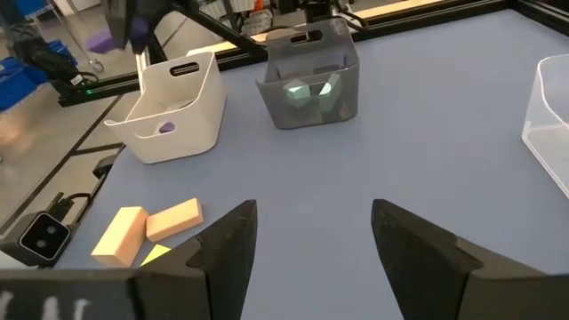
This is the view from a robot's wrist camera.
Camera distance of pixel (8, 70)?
309.2 centimetres

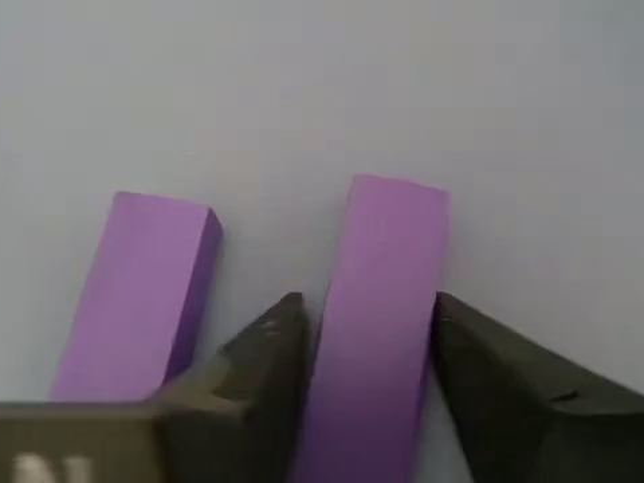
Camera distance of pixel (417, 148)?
10.6 centimetres

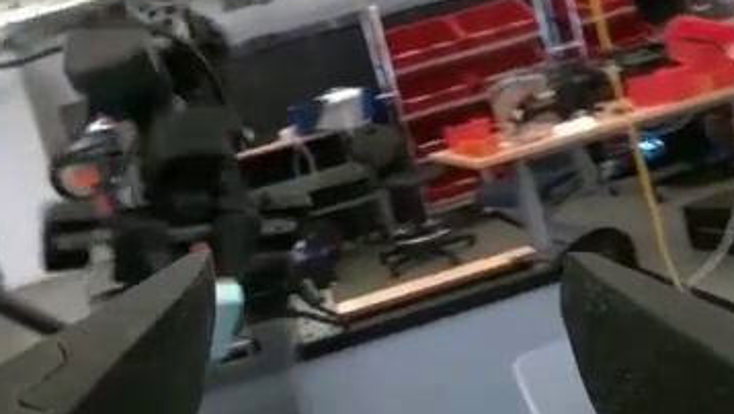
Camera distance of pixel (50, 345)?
7.0 centimetres

